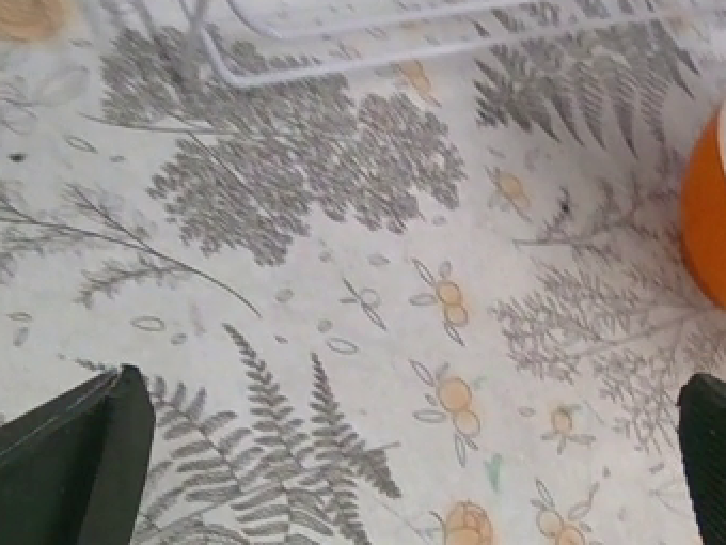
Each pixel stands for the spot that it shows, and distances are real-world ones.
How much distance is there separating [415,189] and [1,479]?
9.52 inches

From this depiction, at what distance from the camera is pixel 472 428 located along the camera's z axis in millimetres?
295

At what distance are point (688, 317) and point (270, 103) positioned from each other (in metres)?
0.187

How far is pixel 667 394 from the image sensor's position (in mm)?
341

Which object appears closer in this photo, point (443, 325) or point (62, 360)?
point (62, 360)

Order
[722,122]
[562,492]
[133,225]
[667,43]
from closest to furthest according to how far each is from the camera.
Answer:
[133,225] < [562,492] < [722,122] < [667,43]

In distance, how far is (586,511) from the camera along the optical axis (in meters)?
0.301

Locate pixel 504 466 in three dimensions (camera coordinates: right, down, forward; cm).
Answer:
(4.6, 6.3, 29.4)

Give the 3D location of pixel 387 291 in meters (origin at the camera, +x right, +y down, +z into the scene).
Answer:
(0.009, 0.006, 0.303)

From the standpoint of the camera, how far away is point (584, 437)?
1.030 feet

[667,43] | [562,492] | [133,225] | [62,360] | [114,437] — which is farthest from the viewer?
[667,43]

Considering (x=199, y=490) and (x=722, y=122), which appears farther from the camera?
(x=722, y=122)

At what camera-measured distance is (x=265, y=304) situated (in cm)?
28.1

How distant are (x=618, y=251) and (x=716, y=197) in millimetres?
45

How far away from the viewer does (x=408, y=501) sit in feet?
0.899

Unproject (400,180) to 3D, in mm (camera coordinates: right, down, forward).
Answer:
(14, -33, 327)

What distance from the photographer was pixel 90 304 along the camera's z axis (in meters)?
0.257

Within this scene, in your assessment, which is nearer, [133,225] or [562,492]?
[133,225]

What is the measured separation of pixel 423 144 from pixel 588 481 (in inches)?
5.27

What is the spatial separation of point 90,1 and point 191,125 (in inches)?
2.06

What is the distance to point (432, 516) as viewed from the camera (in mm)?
275

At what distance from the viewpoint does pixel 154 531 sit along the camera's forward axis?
0.238 meters

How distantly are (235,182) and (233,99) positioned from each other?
0.033 meters
